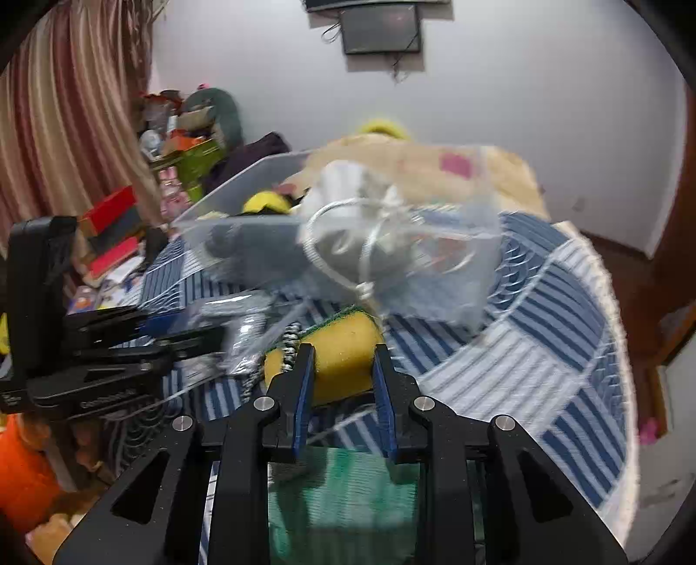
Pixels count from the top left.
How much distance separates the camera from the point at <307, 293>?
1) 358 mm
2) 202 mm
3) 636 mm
2)
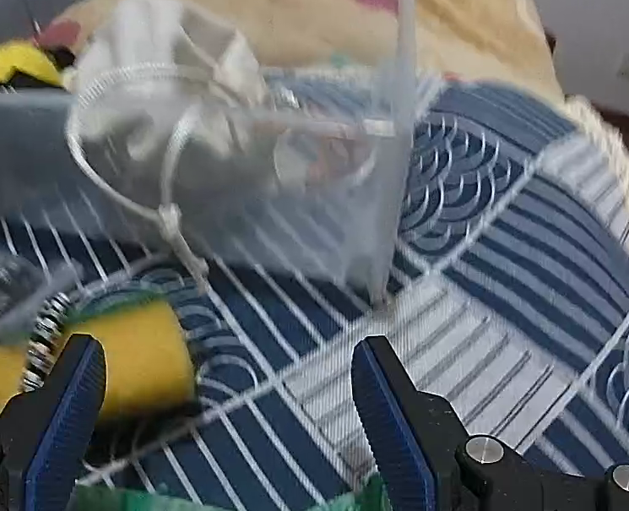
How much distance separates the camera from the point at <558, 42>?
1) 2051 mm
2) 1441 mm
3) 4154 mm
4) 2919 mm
2)
